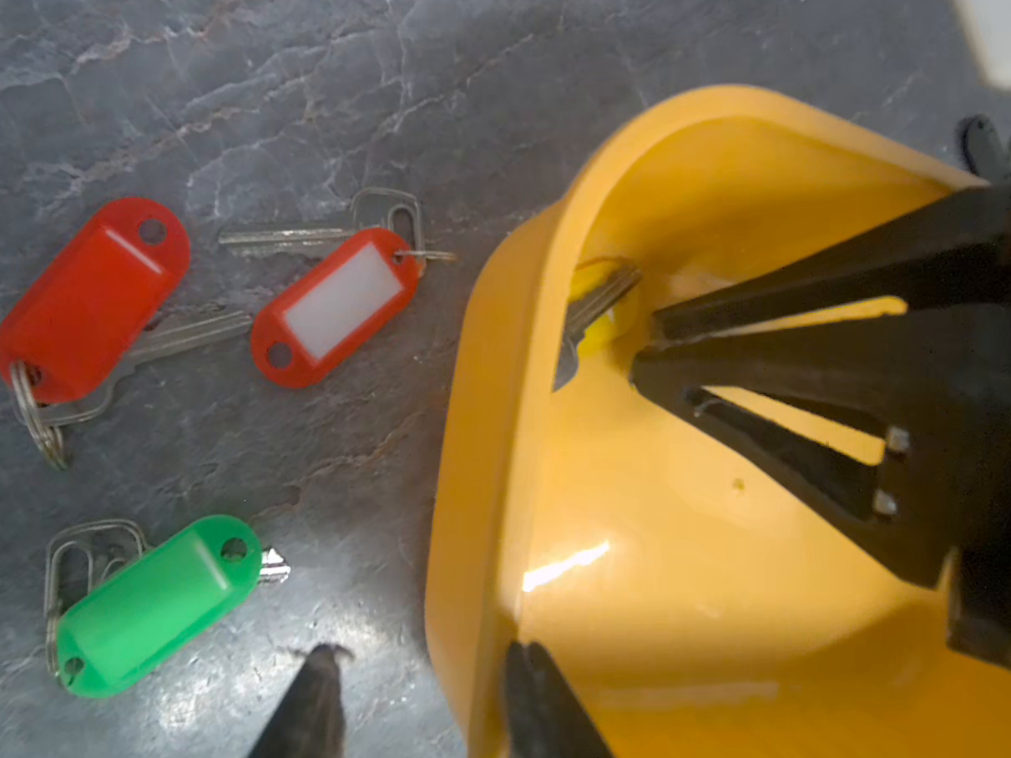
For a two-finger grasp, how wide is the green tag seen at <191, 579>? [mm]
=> I'd estimate 22 millimetres.
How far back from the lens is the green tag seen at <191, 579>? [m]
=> Looks like 0.132 metres.
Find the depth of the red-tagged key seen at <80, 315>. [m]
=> The depth is 0.124 metres.
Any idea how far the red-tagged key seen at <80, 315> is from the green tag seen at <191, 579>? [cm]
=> Roughly 6.2 centimetres.
